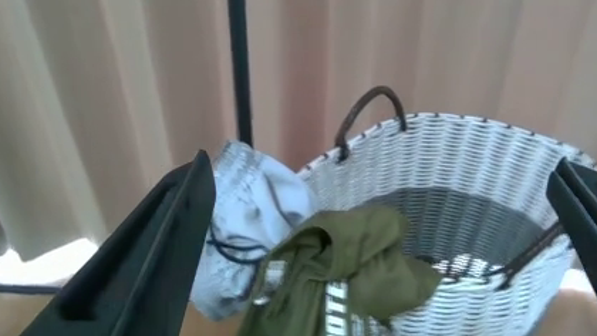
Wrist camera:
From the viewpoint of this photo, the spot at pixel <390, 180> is 0.780 m away.
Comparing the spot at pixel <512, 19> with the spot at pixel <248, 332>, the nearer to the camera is the spot at pixel <248, 332>.
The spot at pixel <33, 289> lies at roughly 0.966 m from the camera.
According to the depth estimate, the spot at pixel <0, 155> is 0.950 m from the camera.
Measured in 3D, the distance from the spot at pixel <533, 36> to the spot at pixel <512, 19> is 0.062 m.
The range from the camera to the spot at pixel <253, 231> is 0.499 m.
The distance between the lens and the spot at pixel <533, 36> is 0.850 m.
